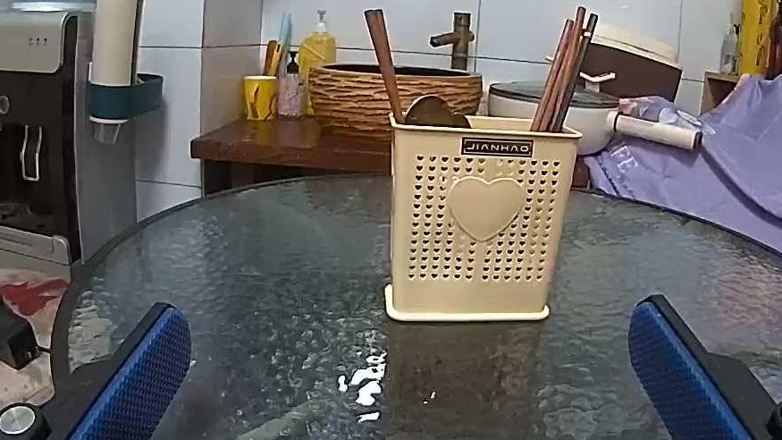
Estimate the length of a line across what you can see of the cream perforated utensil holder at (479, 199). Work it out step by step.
Real size ≈ 13.2 cm
Edges: (392, 216), (562, 223)
Size in pixels = sqrt((562 - 392)^2 + (223 - 216)^2) = 170 px
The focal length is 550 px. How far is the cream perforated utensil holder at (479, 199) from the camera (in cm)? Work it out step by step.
Distance = focal length * real size / size in pixels = 550 * 13.2 / 170 = 42.7 cm
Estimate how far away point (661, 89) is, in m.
1.226
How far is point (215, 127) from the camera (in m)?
1.183
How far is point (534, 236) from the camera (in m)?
0.413
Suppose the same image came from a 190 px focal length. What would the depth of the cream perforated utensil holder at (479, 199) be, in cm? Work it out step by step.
Distance = focal length * real size / size in pixels = 190 * 13.2 / 170 = 14.8 cm
